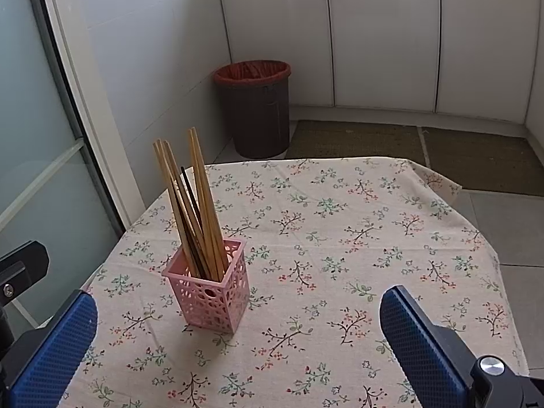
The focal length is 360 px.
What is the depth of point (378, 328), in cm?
39.2
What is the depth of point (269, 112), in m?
1.145
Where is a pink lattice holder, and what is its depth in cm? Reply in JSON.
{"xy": [208, 304], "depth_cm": 39.9}
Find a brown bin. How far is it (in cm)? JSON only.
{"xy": [253, 89], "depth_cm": 107.5}
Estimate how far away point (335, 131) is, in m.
1.315
